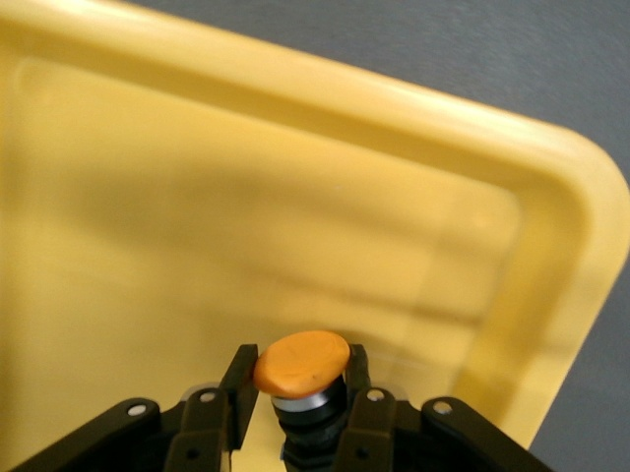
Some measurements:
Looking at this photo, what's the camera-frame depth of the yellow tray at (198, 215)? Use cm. 16.3 cm
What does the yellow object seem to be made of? It seems to be made of plastic.
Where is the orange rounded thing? between the black gripper fingers
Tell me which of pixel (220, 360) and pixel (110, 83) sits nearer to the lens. pixel (110, 83)
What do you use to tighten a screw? a screwdriver
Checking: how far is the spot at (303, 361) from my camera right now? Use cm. 14.6 cm
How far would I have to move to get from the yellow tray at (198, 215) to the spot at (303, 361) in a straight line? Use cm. 7.5 cm
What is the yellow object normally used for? holding or carrying things
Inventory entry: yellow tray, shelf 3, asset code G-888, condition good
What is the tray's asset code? G-888
